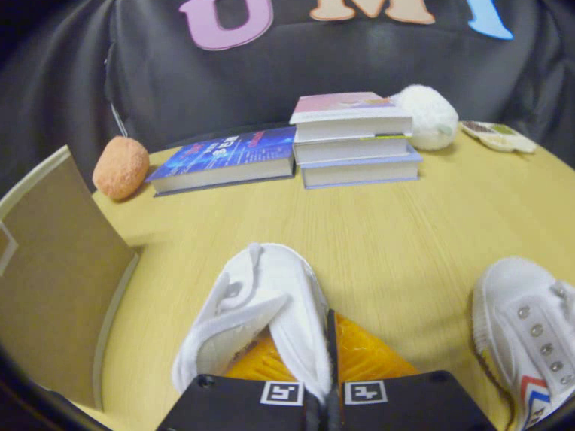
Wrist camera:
Compute the norm of the vector from the white fluffy ball at column 430, row 114 to the orange fuzzy ball at column 122, row 168. Round it.
Just about 59 cm.
How far away does the wooden table at column 408, row 234 sit from the point where this was shot? Round it.
24 cm from the camera.
Note to self: check how much farther the orange fuzzy ball at column 122, row 168 is from the camera than the white fluffy ball at column 430, row 114. Round it.
I'd say 10 cm.
How far does the blue book at column 227, row 158 lie from the point of view of this shot? Round it.
The depth is 41 cm.
